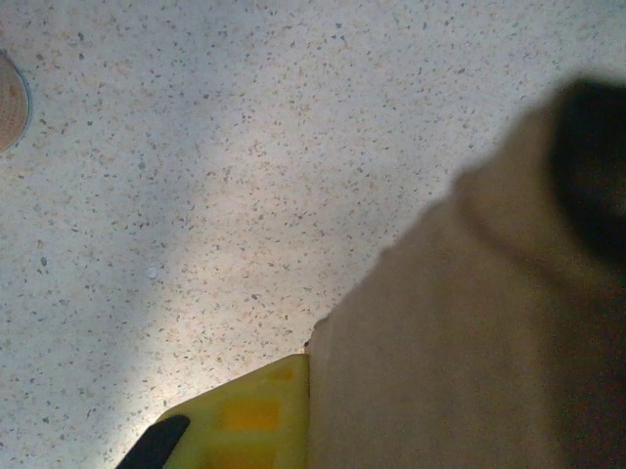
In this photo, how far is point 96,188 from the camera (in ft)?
0.796

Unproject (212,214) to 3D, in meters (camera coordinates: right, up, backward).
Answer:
(-0.070, 0.014, -0.265)

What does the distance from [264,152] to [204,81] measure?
2.40 inches

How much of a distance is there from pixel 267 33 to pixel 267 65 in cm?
2.2

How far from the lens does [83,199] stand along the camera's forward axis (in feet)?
0.791

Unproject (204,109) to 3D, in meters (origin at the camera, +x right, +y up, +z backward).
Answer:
(-0.073, 0.084, -0.256)

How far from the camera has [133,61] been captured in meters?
0.241

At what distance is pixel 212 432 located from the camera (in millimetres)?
59

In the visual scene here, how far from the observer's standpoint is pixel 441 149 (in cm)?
31.0

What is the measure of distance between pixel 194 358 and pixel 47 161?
160 millimetres

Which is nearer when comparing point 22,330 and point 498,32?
point 22,330

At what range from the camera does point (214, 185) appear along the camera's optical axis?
26.3 cm

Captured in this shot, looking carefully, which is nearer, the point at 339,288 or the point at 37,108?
the point at 37,108

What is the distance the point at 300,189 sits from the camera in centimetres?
28.1

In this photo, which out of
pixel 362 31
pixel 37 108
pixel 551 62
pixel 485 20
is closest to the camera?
pixel 37 108

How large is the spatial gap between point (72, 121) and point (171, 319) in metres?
0.142

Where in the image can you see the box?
(459,370)

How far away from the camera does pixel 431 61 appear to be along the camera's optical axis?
0.300 meters
